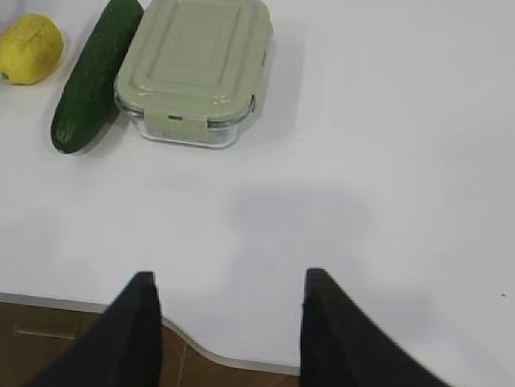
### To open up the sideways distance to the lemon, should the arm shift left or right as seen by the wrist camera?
right

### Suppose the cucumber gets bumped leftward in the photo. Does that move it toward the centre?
no

